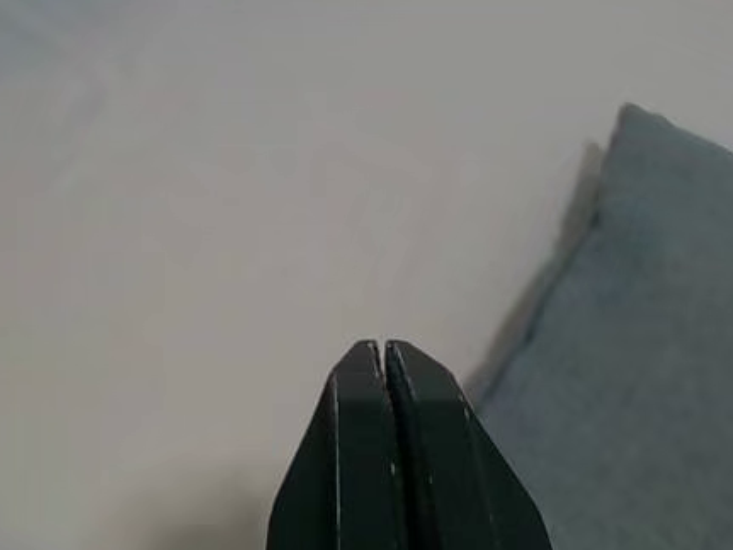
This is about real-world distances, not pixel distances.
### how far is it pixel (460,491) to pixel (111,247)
39.1 centimeters.

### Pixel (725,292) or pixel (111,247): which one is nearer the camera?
Pixel (725,292).

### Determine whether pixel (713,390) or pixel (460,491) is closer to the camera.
Pixel (460,491).

